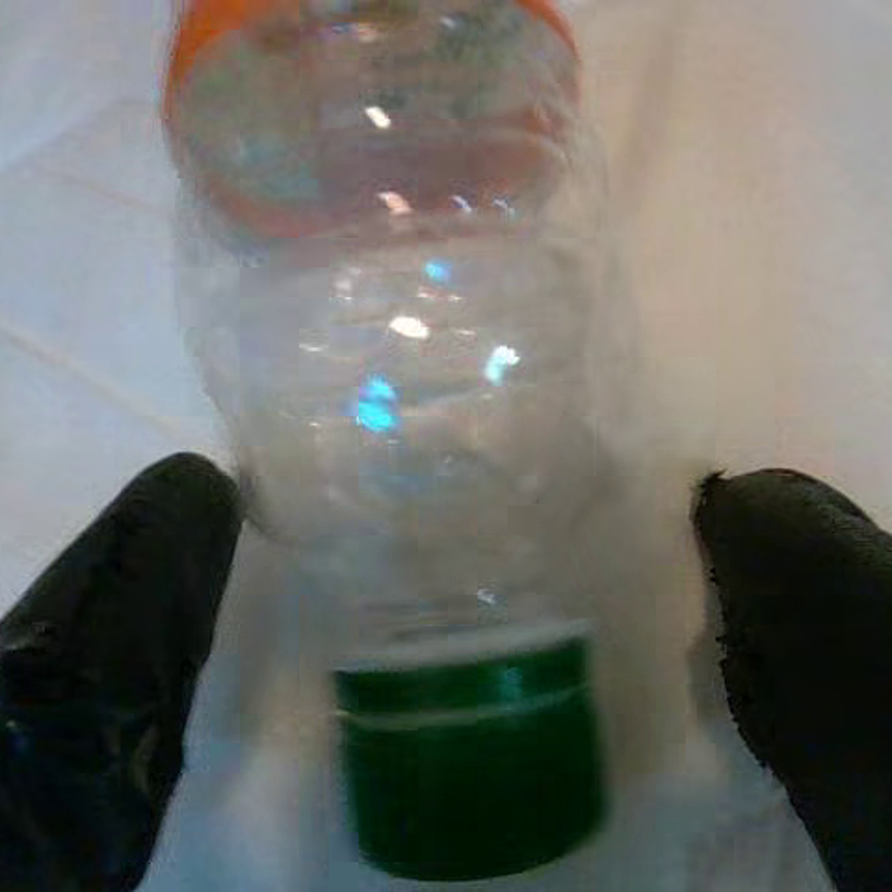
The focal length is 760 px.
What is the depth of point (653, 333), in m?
0.113
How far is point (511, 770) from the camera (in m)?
0.081
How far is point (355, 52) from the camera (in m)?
0.086
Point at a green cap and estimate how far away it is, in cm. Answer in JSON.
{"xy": [467, 764], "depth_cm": 8.0}
